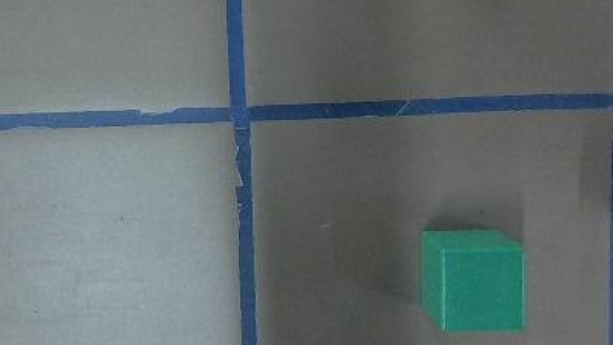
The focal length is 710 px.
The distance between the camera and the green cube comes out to 41 cm.
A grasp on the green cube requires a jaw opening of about 6 cm.
